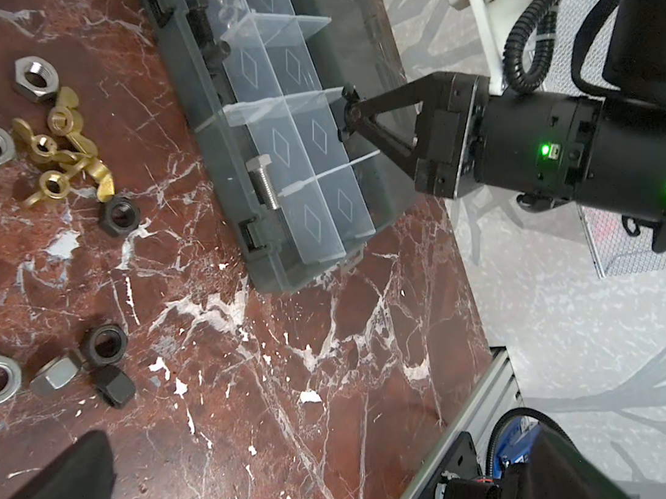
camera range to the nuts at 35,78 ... 26.9cm
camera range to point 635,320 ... 62.1cm
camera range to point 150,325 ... 30.0cm
